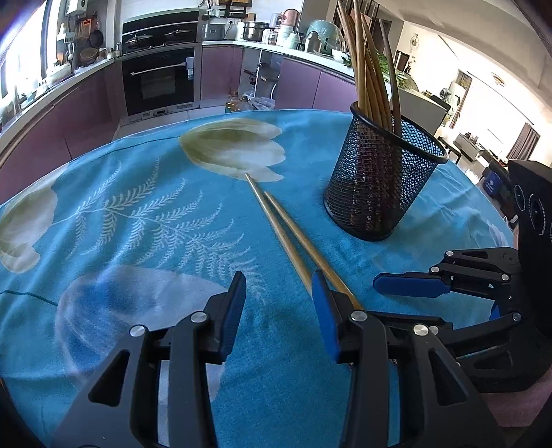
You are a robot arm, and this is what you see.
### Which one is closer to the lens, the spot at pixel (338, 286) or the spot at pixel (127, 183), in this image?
The nearer one is the spot at pixel (338, 286).

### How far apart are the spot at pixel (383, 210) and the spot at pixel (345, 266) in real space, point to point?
That's roughly 0.054 m.

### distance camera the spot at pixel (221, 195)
I'd say 0.179 m.

